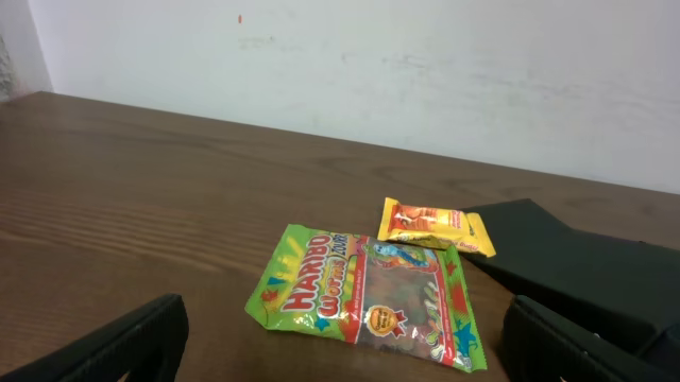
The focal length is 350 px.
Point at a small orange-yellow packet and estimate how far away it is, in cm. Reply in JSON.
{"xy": [438, 228], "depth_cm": 37.7}
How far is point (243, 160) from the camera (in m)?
0.502
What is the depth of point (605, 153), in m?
0.593
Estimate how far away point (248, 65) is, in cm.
56.2
